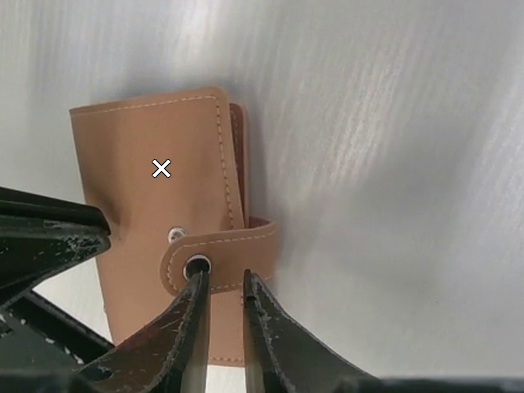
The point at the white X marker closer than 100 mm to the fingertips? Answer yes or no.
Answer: Yes.
